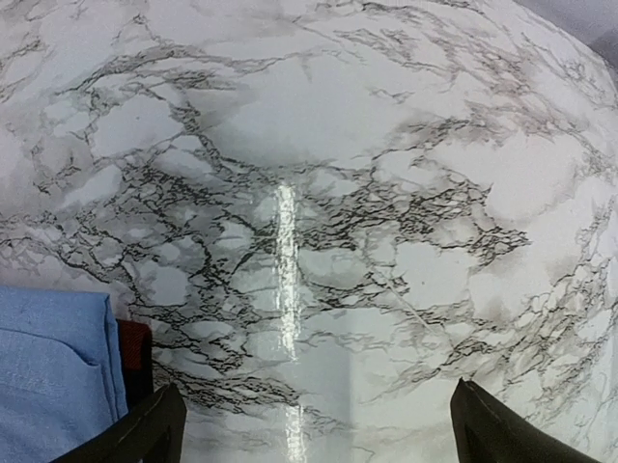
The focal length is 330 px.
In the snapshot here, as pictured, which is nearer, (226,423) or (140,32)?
(226,423)

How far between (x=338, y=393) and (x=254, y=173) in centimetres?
13.3

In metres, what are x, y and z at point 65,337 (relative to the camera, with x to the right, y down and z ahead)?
(-0.098, 0.039, 0.098)

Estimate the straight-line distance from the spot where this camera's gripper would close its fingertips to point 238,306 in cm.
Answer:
8.5

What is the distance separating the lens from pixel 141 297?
6.06 inches

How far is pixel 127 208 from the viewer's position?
159 millimetres

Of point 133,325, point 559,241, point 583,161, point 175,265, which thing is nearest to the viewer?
point 133,325

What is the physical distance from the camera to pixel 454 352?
189 mm

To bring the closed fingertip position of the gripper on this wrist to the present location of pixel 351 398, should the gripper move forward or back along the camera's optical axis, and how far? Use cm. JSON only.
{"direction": "forward", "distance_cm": 7.7}

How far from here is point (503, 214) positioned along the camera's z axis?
21.7 centimetres

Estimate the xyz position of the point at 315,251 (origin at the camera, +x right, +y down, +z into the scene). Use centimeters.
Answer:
(0.0, 0.7, 18.0)

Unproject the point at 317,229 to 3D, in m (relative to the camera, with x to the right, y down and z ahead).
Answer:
(0.001, -0.005, 0.182)

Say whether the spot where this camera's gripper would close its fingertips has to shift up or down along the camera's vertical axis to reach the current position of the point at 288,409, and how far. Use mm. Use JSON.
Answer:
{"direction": "down", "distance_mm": 41}

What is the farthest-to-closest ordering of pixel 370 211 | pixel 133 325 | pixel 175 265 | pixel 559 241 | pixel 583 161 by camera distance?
pixel 583 161
pixel 559 241
pixel 370 211
pixel 175 265
pixel 133 325

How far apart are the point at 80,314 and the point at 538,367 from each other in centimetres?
29.8

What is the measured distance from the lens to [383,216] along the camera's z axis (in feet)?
0.632

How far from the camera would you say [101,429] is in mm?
95

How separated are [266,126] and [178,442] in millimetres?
167

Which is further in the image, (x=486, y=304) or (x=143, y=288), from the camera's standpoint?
(x=486, y=304)

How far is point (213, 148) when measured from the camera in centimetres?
17.6

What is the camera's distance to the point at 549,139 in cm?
25.0

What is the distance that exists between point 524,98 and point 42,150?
397 millimetres

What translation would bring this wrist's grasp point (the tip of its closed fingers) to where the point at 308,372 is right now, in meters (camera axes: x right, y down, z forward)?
(-0.005, 0.020, 0.074)

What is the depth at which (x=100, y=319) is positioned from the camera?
0.107 m

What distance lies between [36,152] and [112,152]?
0.193 ft

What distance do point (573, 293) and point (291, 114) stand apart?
10.96 inches

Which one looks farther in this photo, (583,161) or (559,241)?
(583,161)
